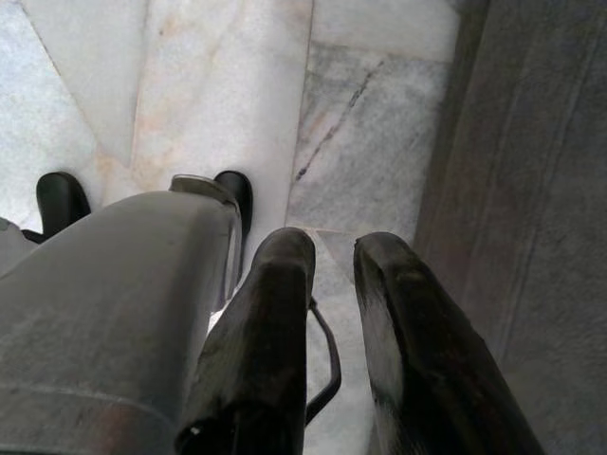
How far off is the spot at x=356, y=19 from whoever took this picture?
[A] 58.6cm [B] 128.8cm [C] 26.7cm
A

the depth at the spot at x=503, y=42?
[A] 52.0cm [B] 34.3cm
B

Kindly provide the distance between the spot at x=503, y=42 and the spot at x=485, y=115.
[A] 6.4cm [B] 4.6cm
A

The spot at x=285, y=158 and the spot at x=503, y=45: which one is nearer to the camera?
[A] the spot at x=285, y=158 [B] the spot at x=503, y=45
B

How far is it from the spot at x=468, y=264 over to the spot at x=526, y=167?
[A] 10.5cm [B] 21.5cm
A

Find the depth of the spot at x=468, y=264.
[A] 56.4cm [B] 87.8cm [C] 36.2cm
C

The spot at x=356, y=19 is how far from the spot at x=503, y=45?
[A] 136.6cm [B] 30.3cm [C] 64.4cm
B

Depth to the spot at x=526, y=167, please.
[A] 30.3cm [B] 16.7cm
A

